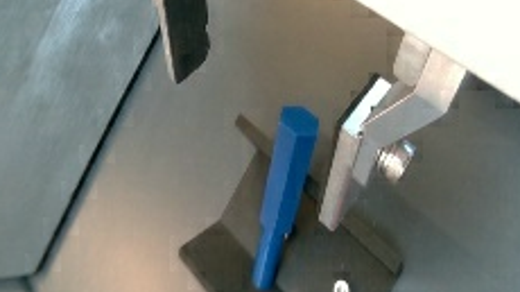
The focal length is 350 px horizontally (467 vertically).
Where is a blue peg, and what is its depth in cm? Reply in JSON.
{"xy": [297, 134], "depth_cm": 17.4}
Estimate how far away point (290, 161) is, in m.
0.182
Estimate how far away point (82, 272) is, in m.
0.340
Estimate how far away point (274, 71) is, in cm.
28.5
